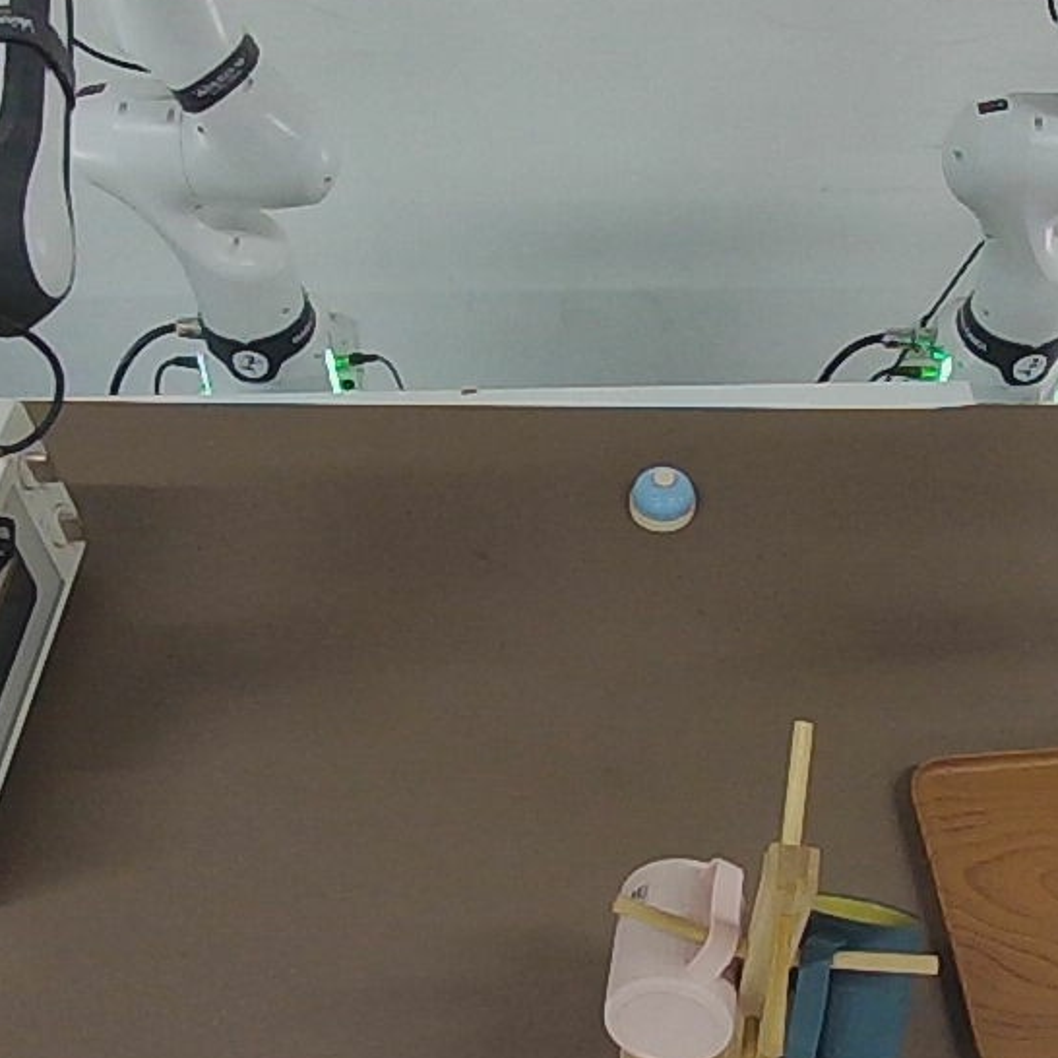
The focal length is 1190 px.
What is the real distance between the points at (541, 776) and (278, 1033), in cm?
28.0
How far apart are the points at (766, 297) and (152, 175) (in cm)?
105.7
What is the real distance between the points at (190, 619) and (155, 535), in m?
0.113
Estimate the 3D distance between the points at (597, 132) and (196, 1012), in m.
1.292
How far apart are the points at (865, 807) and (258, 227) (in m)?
0.823
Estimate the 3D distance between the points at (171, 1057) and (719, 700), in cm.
50.9
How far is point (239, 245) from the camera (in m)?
1.190
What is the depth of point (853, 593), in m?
1.107
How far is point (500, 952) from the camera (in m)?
0.902
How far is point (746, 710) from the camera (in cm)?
103.4
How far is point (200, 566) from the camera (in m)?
1.112
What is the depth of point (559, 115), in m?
1.640
